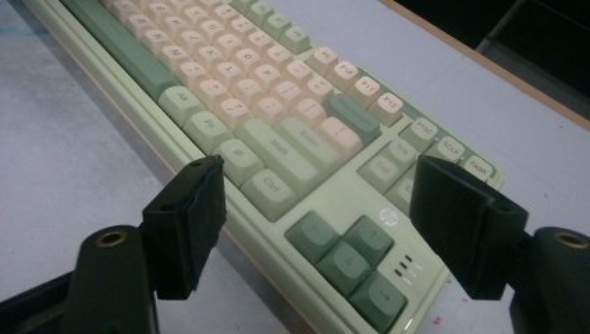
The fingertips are 0.06m off the tabletop.
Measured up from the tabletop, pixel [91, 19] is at 0.03m.
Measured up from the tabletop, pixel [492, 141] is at 0.00m.
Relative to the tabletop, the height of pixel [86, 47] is 0.02m.
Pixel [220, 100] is 0.03m above the tabletop.
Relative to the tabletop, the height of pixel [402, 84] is 0.00m.
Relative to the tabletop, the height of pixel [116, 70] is 0.02m.
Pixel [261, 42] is 0.03m above the tabletop.
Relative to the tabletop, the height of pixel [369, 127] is 0.04m.
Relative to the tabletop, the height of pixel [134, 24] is 0.03m.
